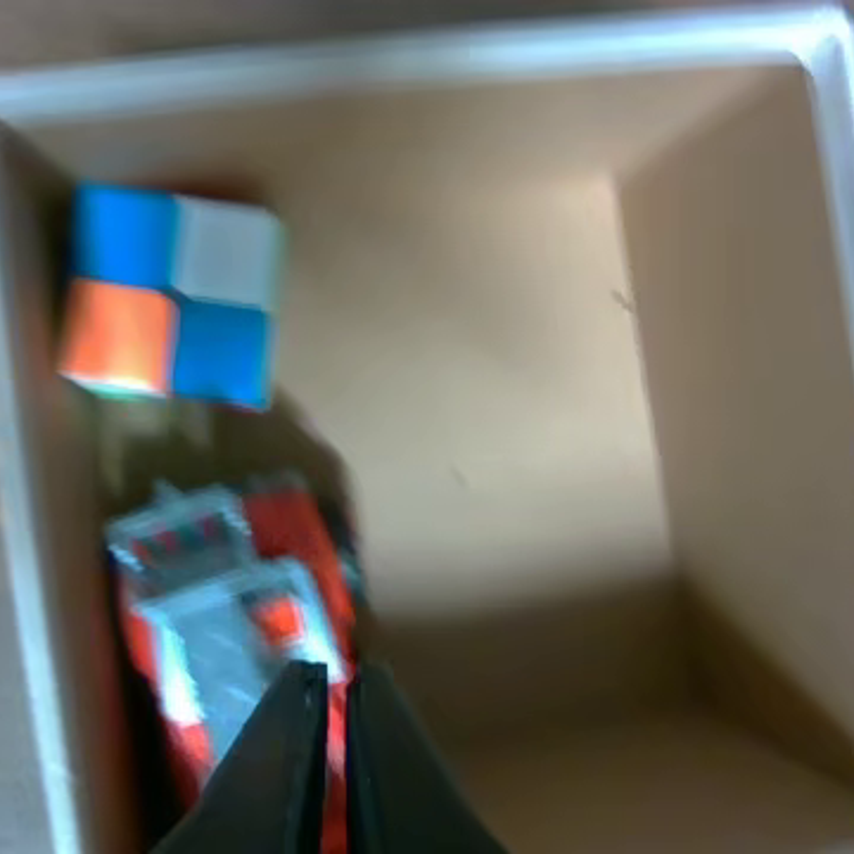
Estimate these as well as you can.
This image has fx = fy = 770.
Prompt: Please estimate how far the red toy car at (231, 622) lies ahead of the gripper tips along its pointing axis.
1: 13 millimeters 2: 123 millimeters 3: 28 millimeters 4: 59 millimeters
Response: 4

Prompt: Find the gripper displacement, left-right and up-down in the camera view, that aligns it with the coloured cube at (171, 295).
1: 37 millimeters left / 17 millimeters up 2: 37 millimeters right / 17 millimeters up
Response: 1

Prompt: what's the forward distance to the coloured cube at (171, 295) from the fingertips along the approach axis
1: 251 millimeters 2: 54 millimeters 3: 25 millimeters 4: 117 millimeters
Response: 4

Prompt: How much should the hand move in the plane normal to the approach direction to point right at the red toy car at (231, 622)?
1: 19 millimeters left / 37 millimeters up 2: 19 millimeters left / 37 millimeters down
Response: 2

